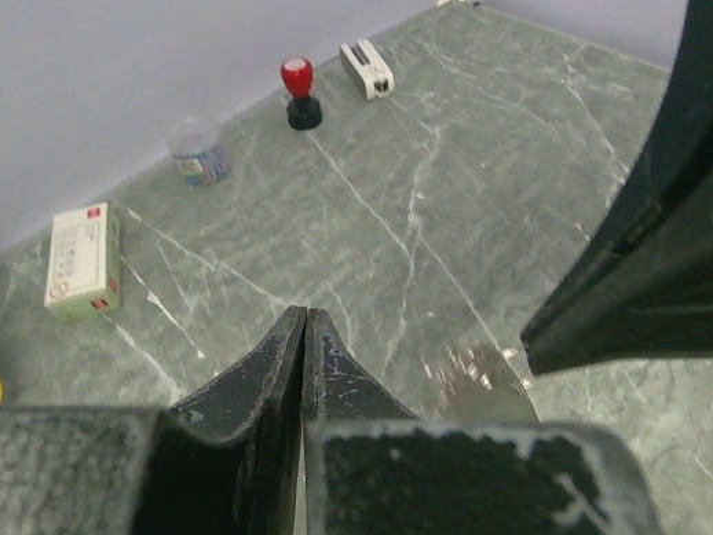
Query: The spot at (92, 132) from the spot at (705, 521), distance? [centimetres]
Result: approx. 62.4cm
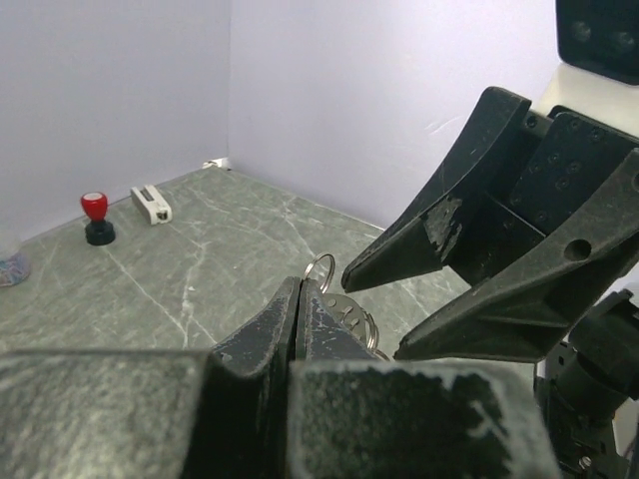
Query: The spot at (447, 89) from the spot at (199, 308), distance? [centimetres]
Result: approx. 52.6cm
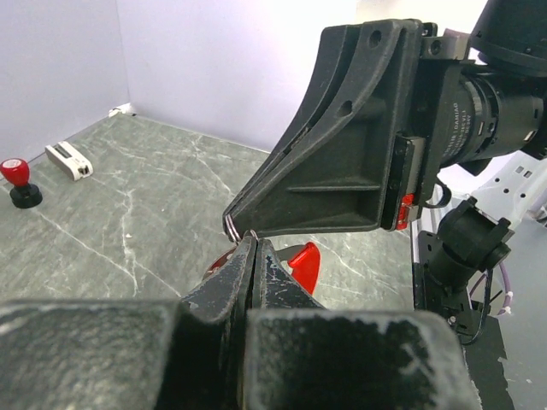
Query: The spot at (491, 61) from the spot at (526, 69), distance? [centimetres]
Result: approx. 1.8cm
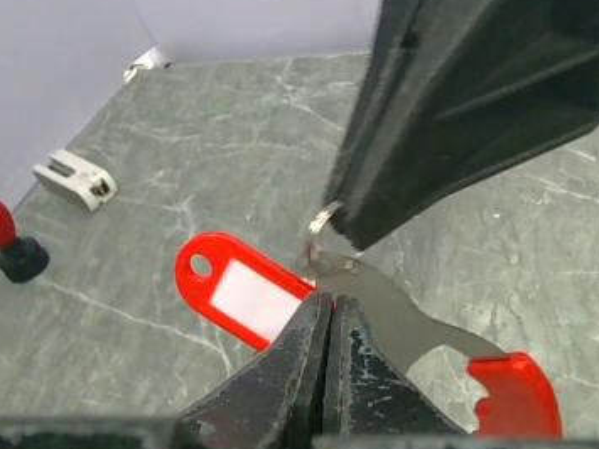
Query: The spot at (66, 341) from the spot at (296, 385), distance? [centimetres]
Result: approx. 50.6cm
